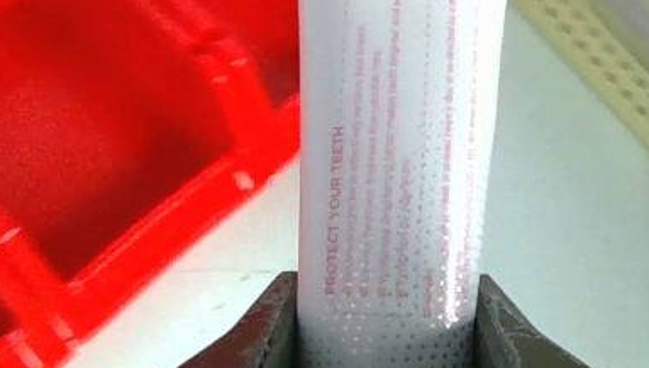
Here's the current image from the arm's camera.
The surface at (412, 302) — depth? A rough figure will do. 5 inches
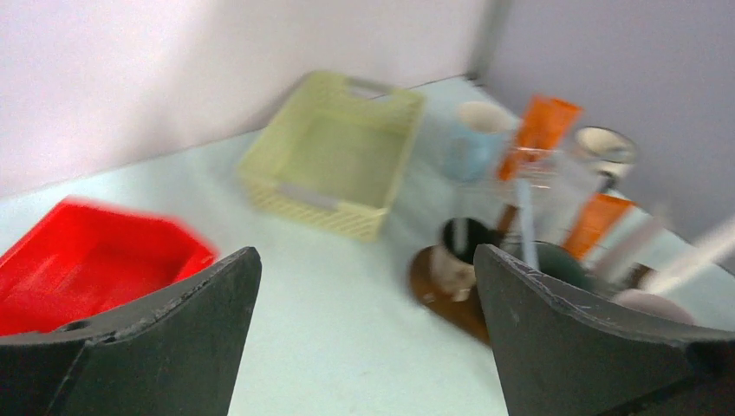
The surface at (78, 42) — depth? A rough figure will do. 18 inches
